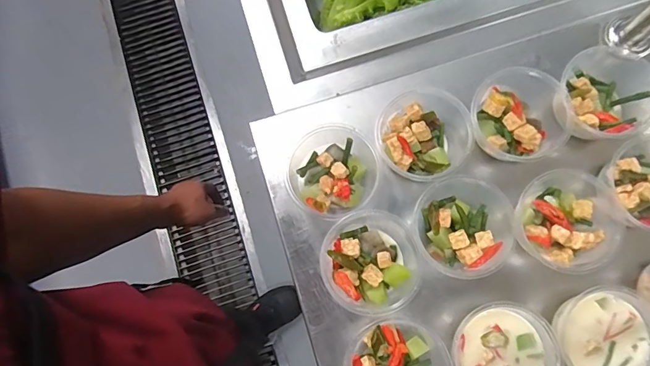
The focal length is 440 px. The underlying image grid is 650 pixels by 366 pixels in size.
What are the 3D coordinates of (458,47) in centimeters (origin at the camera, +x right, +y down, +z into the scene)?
(17.0, -17.1, 55.3)

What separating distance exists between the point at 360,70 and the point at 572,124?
250mm

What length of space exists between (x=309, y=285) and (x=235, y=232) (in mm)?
959

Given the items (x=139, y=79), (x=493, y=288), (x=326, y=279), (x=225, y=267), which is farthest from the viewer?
(x=139, y=79)

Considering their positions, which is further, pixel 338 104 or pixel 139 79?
pixel 139 79

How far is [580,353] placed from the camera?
429 mm

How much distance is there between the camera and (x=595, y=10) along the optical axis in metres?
0.558

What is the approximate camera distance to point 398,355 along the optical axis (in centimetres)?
43.2

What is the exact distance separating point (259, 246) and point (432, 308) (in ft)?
3.136

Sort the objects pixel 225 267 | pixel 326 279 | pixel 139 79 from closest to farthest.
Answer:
pixel 326 279, pixel 225 267, pixel 139 79

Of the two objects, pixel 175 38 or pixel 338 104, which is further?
pixel 175 38

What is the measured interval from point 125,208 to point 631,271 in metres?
0.597

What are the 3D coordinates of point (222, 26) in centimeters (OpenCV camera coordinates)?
(-36.0, -55.1, 153.4)

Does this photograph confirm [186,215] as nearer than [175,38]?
Yes

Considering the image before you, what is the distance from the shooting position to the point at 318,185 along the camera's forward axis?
488 millimetres

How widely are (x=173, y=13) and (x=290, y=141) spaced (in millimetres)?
1345

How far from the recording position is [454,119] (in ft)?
1.762

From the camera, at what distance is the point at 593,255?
17.57 inches

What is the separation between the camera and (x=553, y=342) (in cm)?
41.8

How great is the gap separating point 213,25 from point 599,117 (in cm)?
135.0

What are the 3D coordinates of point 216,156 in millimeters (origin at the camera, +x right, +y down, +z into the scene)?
(-366, -91, 1471)

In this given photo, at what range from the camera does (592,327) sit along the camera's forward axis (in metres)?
0.435

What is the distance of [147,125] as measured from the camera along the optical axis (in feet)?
5.037
